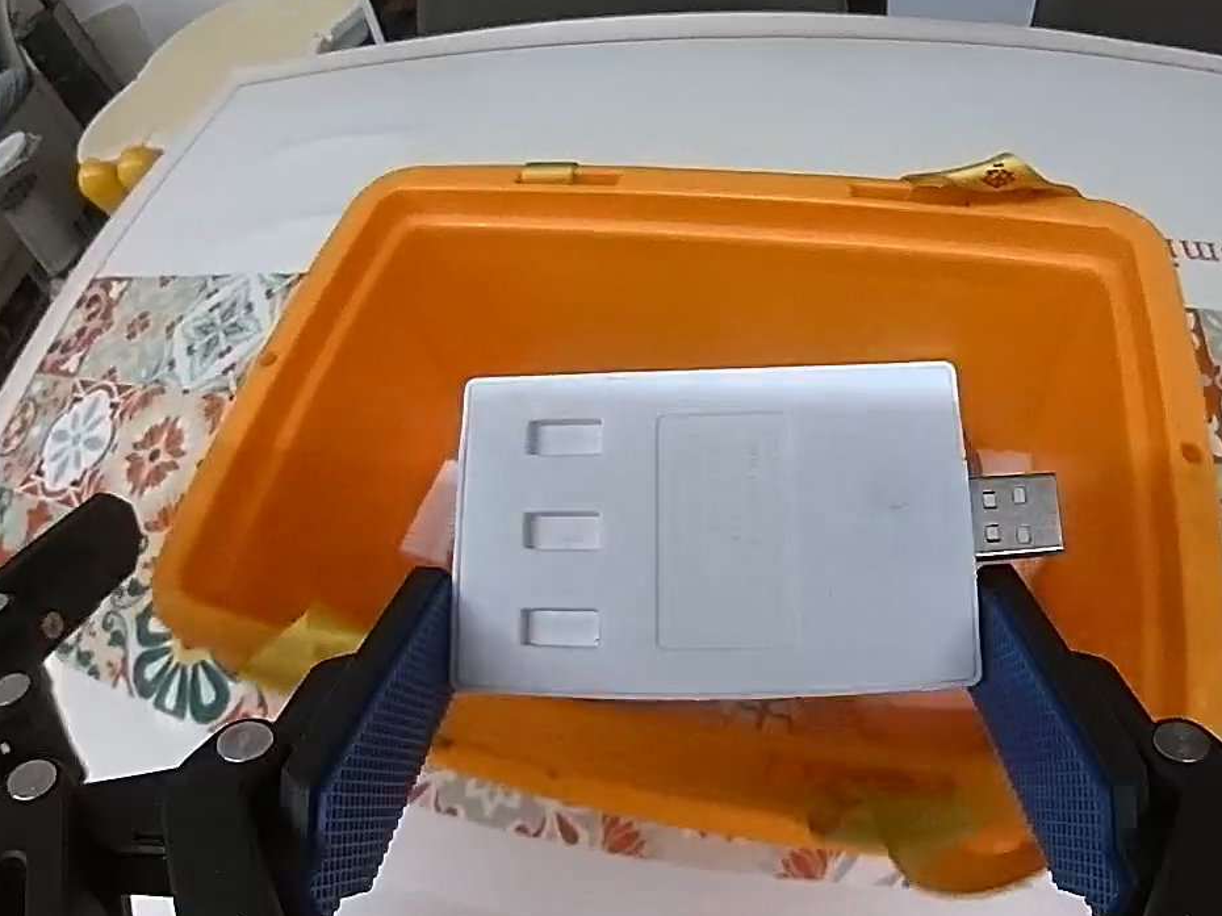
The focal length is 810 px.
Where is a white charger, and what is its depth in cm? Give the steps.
Pixel: (673, 531)
Opposite edges: (747, 369), (759, 698)
Size in the image = √((759 - 747)² + (698 - 369)²) = 329 px
Real size ≈ 4.7 cm
Depth = focal length × real size / size in the image = 810 × 4.7 / 329 = 11.6 cm
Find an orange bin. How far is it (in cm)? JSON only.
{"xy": [453, 276], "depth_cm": 31.7}
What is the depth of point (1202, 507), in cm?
18.0
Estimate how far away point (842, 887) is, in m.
0.256
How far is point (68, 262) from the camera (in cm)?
145.2
